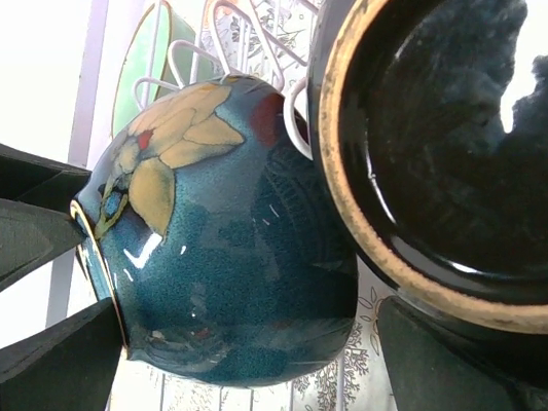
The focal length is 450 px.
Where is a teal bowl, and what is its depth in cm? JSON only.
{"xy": [217, 252], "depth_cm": 12.1}
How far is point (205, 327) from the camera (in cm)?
12.5
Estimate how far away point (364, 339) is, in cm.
19.9
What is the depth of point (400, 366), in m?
0.13
